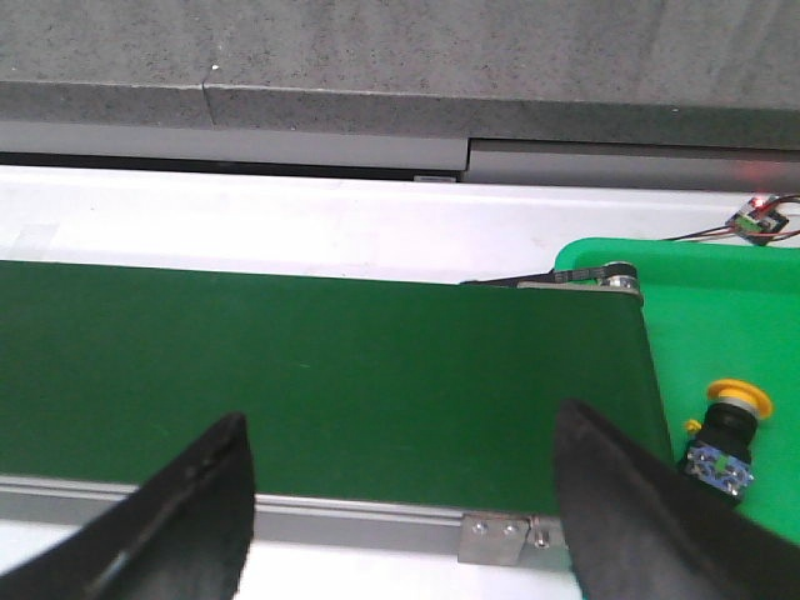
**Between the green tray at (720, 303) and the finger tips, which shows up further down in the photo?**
The finger tips.

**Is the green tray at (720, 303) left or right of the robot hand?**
Right.

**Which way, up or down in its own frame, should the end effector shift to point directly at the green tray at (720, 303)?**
Down.

